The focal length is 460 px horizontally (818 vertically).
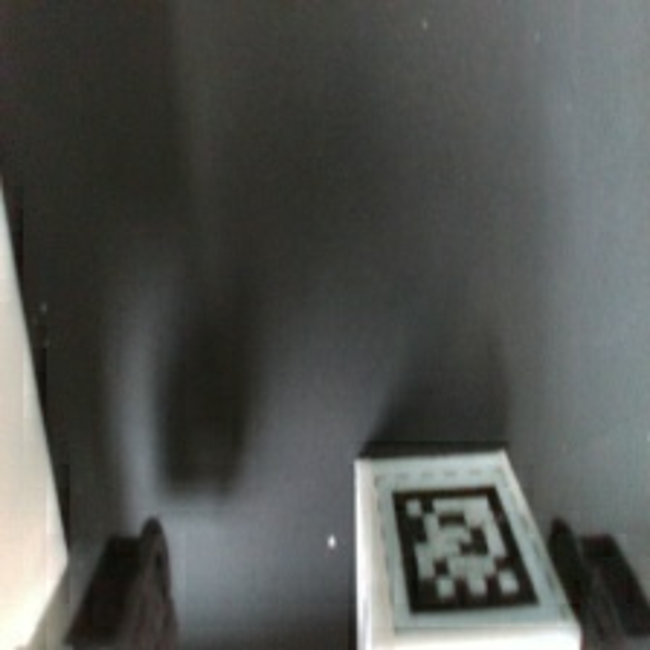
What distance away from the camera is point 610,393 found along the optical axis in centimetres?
10.1

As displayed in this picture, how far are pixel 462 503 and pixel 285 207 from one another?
50 millimetres

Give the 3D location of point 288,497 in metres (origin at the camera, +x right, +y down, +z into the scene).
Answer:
(-0.009, 0.023, 0.104)

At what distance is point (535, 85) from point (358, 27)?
0.114 feet

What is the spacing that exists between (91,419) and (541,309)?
0.319ft

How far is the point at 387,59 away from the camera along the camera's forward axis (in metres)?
0.087

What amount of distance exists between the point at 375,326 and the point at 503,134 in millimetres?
33

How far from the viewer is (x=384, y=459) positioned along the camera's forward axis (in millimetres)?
102

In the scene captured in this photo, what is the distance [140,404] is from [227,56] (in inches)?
1.80

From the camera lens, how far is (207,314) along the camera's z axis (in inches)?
3.78

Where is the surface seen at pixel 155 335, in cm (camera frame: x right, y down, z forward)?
(-3.7, 0.2, 9.7)

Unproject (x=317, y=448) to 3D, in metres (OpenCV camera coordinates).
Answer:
(-0.003, 0.016, 0.102)

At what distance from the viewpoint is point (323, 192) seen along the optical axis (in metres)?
0.092

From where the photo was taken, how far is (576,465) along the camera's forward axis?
10.3 cm

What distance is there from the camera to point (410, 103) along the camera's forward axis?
3.50 inches

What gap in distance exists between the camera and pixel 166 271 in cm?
9.4

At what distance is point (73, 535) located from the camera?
0.346 feet

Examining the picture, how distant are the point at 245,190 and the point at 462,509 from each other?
5.7 cm
